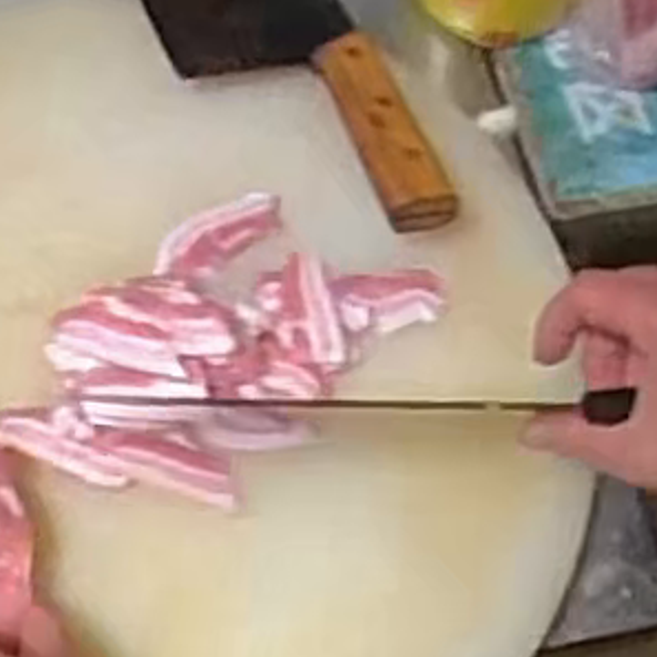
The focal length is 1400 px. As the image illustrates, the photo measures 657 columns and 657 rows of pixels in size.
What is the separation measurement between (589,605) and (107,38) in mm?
341

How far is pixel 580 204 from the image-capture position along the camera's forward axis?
2.356 feet

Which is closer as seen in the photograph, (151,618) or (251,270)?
(151,618)

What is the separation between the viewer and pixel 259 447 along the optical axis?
0.593 meters

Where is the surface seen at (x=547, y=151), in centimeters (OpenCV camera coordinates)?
(11.2, -9.1, 72.8)

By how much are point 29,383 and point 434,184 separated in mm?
199

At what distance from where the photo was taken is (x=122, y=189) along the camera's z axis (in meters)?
0.651

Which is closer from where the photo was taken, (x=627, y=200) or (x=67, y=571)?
(x=67, y=571)

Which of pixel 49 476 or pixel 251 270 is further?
pixel 251 270

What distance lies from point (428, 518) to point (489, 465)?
3.4 cm

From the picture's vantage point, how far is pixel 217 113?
66.0cm

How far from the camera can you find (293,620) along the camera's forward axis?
58.3cm

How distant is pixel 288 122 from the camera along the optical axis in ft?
2.167

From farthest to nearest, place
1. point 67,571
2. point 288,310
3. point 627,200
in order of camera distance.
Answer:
point 627,200
point 288,310
point 67,571

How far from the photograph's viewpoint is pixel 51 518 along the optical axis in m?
0.577

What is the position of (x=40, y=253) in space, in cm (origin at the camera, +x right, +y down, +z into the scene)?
(-13.2, -3.4, 63.8)

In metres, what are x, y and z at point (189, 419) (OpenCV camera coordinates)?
(-0.059, 0.038, 0.592)

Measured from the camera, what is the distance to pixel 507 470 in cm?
59.7

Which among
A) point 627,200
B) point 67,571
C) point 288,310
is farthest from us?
point 627,200

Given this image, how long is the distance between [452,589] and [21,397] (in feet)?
0.666

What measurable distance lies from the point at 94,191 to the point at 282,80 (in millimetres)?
105

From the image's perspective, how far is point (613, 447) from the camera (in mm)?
508

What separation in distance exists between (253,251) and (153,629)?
174 mm
